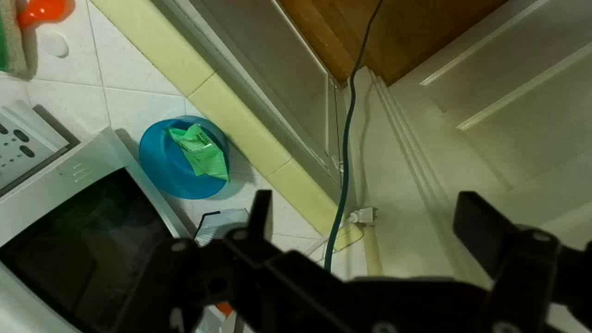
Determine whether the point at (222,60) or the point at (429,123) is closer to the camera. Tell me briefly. The point at (222,60), by the look of it.
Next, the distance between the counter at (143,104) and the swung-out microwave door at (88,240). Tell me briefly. Around 0.19 m, point to point.
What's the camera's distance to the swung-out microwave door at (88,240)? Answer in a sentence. I'd say 0.40 m.
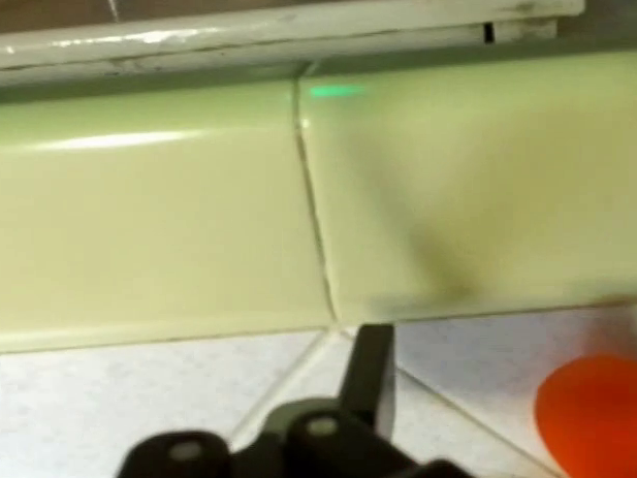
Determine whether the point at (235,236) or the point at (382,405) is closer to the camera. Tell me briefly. The point at (382,405), by the look of it.
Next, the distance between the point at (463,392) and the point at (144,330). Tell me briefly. Around 0.07 m, point to point.
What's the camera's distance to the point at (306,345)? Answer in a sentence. I'd say 0.18 m.
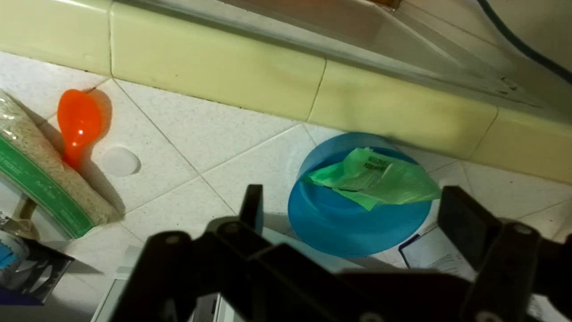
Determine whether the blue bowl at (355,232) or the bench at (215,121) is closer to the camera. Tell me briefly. The bench, by the look of it.
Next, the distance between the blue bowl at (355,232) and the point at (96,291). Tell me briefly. Around 0.32 m, point to point.
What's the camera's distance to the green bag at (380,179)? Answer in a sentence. I'd say 0.25 m.
